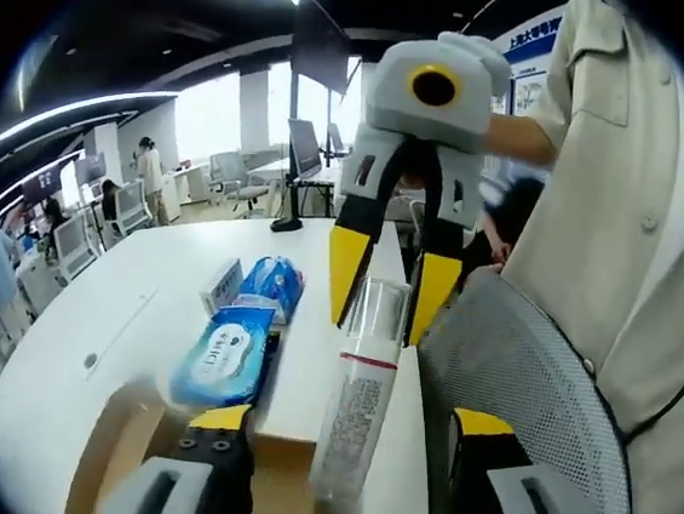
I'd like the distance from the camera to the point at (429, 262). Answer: About 12.1 centimeters.
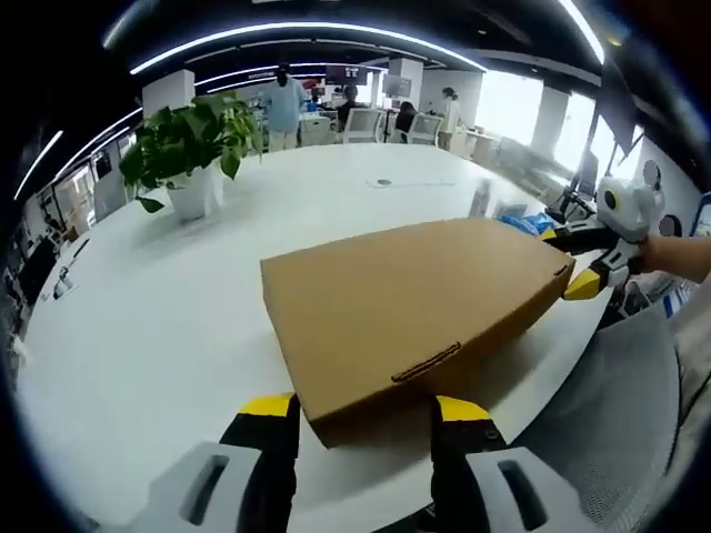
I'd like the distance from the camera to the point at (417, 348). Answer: About 10.3 centimeters.
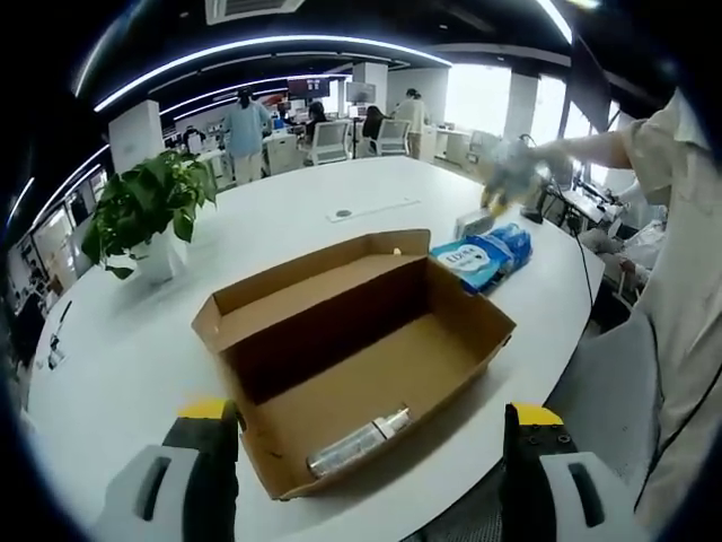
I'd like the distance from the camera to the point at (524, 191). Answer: About 39.6 centimeters.
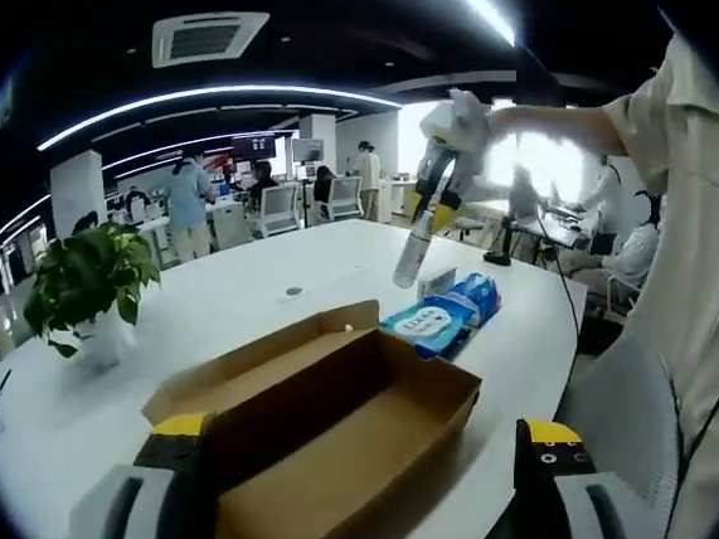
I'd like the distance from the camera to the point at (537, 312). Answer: About 51.2 centimeters.
